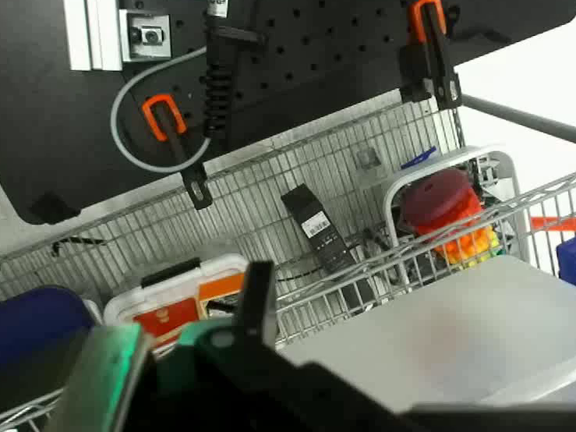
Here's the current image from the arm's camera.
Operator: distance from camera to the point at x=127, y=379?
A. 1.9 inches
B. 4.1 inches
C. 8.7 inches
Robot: B
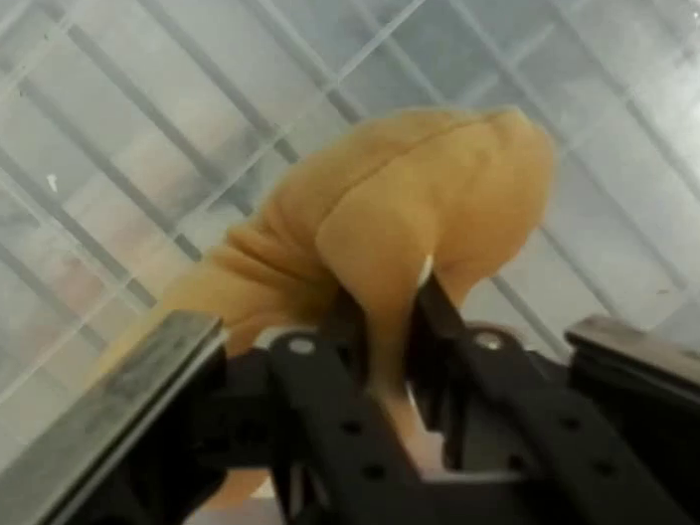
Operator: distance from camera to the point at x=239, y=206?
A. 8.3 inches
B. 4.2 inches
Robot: A
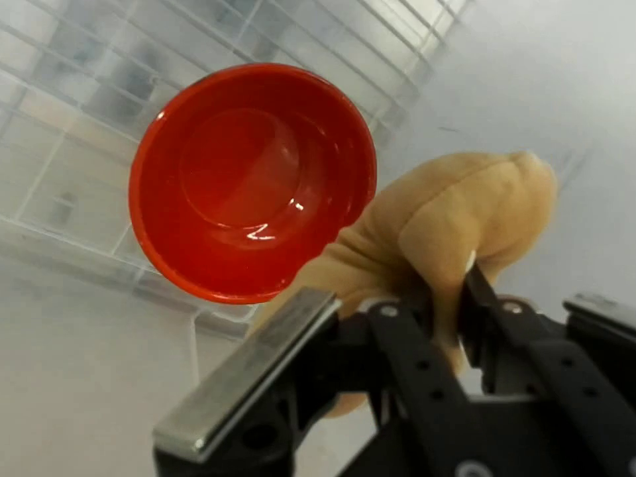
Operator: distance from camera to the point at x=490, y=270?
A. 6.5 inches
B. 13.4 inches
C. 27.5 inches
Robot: A
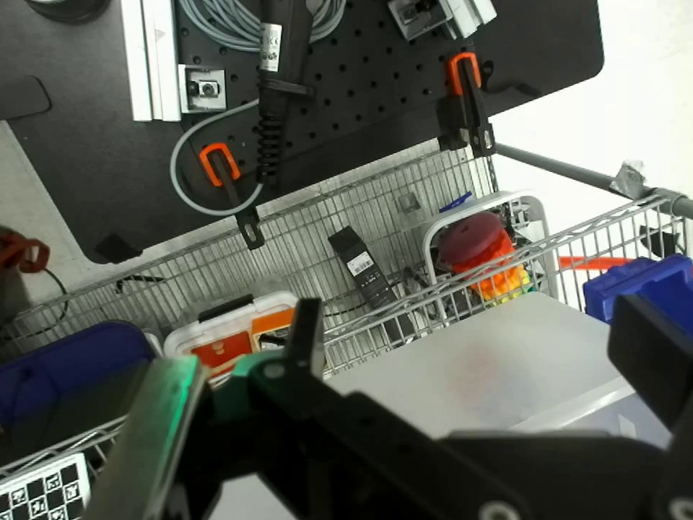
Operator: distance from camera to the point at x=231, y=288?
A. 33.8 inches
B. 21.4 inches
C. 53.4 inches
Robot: C
